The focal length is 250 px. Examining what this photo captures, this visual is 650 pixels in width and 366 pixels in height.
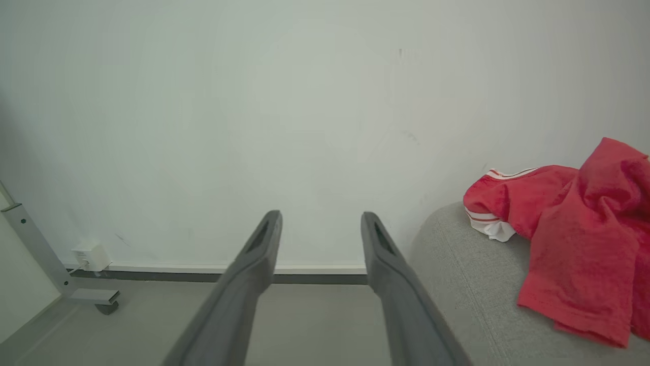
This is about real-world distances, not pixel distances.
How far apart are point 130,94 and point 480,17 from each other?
2.477ft

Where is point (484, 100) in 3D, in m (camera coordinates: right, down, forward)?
(0.321, -0.203, 0.481)

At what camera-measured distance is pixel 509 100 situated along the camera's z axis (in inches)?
18.64

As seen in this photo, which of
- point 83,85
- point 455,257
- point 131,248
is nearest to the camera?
point 455,257

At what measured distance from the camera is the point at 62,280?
28.03 inches

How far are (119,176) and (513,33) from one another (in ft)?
3.217

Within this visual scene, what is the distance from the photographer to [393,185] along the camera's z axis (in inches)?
23.23

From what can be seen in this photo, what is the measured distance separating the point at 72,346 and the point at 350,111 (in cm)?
97.5

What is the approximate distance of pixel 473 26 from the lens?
43.0cm

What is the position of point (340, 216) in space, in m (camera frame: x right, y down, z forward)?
(0.047, 0.035, 0.649)

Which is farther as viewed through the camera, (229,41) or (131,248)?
(131,248)

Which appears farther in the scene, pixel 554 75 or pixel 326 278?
pixel 326 278

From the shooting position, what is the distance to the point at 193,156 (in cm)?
62.9

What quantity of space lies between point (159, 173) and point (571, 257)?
0.814 m

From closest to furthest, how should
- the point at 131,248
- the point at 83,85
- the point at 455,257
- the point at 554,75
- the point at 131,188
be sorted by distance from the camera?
the point at 455,257 < the point at 554,75 < the point at 83,85 < the point at 131,188 < the point at 131,248

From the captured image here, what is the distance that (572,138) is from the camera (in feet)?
1.589

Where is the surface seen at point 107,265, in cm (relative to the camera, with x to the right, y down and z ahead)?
(-75.4, 22.1, 84.8)

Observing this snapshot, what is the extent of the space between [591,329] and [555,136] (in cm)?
46.2

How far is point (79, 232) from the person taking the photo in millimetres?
819

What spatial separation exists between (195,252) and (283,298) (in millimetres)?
316

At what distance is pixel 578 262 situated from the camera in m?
0.208

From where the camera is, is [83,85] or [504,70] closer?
[504,70]

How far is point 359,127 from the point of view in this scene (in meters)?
0.540
